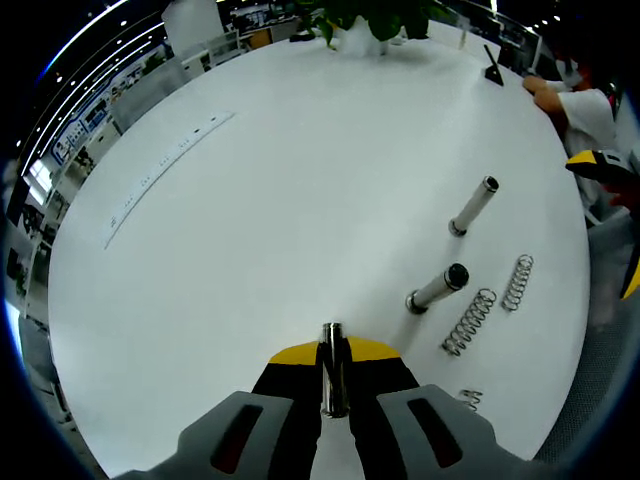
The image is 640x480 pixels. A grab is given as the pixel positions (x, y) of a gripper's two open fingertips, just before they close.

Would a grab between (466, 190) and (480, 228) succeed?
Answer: Yes

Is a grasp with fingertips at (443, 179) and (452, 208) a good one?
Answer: No

